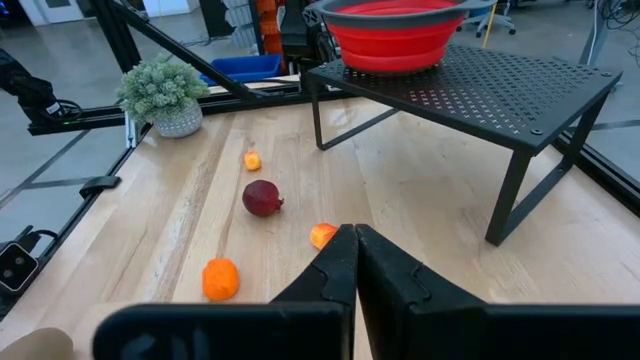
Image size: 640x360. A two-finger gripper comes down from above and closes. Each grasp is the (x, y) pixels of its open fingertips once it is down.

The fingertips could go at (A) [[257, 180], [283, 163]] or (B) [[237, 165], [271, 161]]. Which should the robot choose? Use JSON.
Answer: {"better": "B", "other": "misses"}

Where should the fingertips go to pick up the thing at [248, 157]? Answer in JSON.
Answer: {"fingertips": [[240, 169], [267, 162]]}

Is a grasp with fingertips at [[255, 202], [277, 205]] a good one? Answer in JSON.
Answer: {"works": false, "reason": "too_narrow"}

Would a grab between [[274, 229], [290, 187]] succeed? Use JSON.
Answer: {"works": false, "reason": "slips"}

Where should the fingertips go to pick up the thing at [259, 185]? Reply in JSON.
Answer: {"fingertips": [[238, 202], [292, 208]]}

